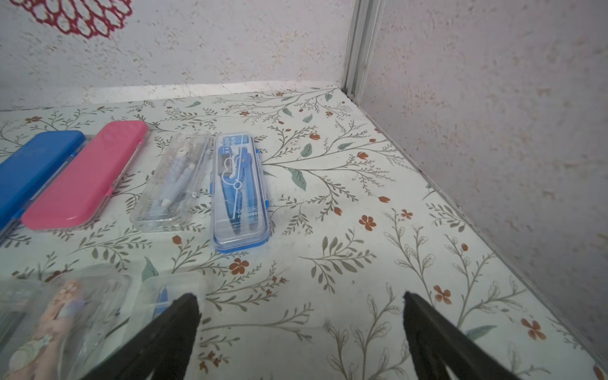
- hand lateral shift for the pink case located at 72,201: 214 mm to the left
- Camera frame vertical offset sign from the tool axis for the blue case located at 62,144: Up
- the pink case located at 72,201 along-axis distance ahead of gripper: 107 mm
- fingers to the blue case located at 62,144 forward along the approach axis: 183 mm
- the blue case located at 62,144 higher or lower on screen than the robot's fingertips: Higher
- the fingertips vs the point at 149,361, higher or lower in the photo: Higher
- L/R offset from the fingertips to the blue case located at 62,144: 288 mm to the left
